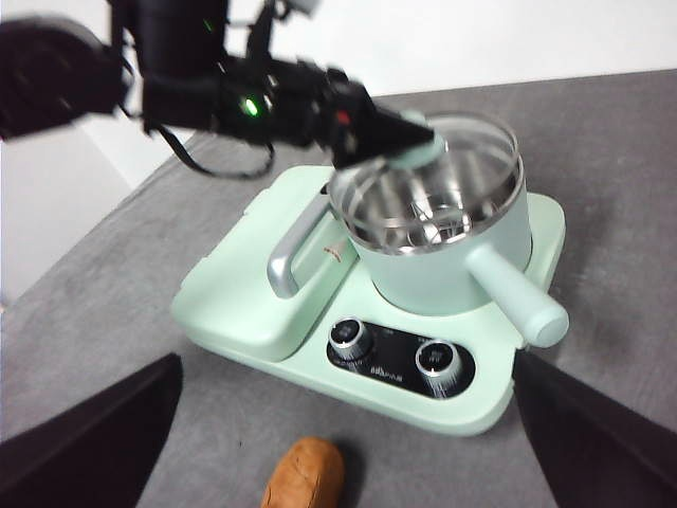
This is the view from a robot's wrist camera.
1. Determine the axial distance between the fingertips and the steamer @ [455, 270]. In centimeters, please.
Looks like 23.2 centimeters.
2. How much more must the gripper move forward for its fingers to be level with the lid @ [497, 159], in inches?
Approx. 11.5 inches.
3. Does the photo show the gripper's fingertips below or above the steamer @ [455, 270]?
In the photo, the gripper's fingertips are below the steamer @ [455, 270].
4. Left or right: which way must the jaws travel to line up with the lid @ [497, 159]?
Right.
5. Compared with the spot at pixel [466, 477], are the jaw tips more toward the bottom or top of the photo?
The jaw tips are closer to the top edge than the spot at pixel [466, 477].
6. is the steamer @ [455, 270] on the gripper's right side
yes
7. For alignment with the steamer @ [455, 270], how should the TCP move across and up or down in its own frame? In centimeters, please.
Move the gripper 8.3 centimeters to the right and 7.3 centimeters down.
